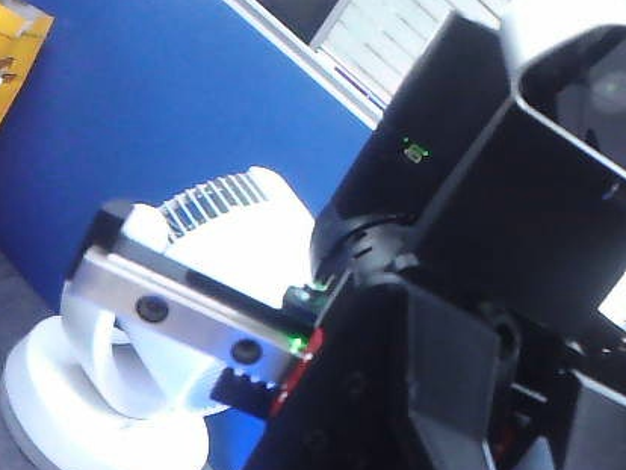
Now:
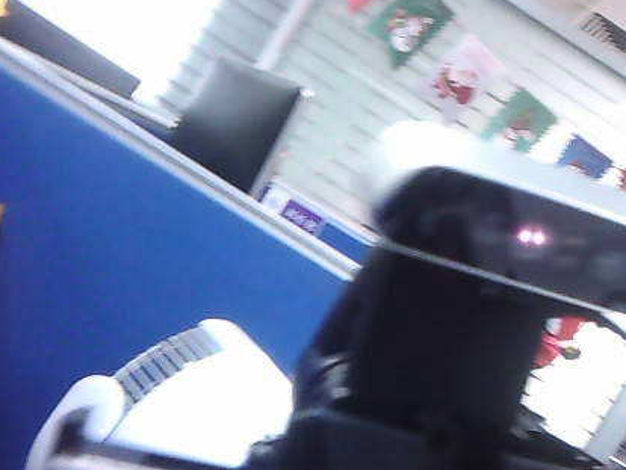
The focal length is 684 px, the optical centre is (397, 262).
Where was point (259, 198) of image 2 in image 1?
[314, 53]
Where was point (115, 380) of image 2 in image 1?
[158, 211]
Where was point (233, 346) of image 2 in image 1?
[278, 198]
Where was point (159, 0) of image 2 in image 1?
out of view
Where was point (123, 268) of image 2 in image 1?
[171, 102]
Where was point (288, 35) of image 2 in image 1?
out of view
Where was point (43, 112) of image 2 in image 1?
out of view
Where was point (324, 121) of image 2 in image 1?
out of view
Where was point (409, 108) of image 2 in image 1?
out of view
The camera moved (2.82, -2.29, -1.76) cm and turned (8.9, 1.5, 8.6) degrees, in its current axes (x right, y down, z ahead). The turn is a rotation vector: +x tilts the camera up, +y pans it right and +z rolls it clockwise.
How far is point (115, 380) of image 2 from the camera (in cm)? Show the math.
Same point in image 1: (158, 211)
Lens distortion: small
Without the rotation = (158, 211) rotated by (-8.9, -1.5, -8.6) degrees = (140, 355)
Shift in x = 140 - 115 = 25 px
Pixels from centre = 140 - 397 = -257 px
Depth = (focal length · move right - pixels from centre · move ahead) / shift = (684 · 2.82 - (-257) · (-1.76)) / 25 = (1928.88 - 452.32) / 25 = 1476.56 / 25 = 59.1 cm
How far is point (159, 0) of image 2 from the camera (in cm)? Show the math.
Same point in image 1: out of view, so can't triangulate
Estimated depth ≈ 203.8 cm
